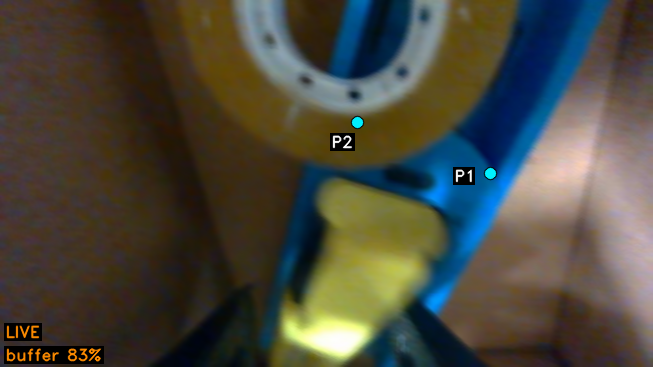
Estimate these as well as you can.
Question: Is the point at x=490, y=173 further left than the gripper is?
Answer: no

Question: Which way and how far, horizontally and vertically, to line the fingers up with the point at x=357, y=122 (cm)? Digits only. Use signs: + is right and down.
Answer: +0.7, -5.4

